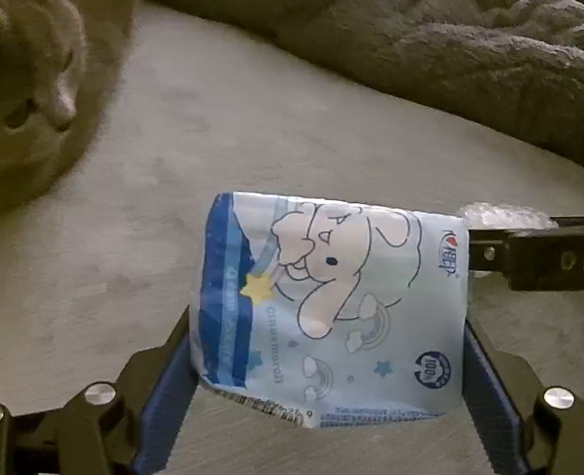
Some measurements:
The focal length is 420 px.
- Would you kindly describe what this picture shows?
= A blue and white packet with a long-eared cartoon character sits between dark gripper jaws above a greyish fabric surface, with a furry cat-like face at the top left.
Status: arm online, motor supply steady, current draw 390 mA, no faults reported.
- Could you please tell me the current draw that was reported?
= 390 mA
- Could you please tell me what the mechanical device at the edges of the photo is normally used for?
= Gripping and holding objects.
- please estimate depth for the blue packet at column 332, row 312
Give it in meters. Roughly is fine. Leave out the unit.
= 0.10
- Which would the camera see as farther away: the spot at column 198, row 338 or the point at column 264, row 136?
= point at column 264, row 136
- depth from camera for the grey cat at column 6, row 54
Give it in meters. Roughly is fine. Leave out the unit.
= 0.12
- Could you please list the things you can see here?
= I can see a blue and white cartoon packet, a furry cat-like face, some dark fleecy fabric and a whitish bumpy item.
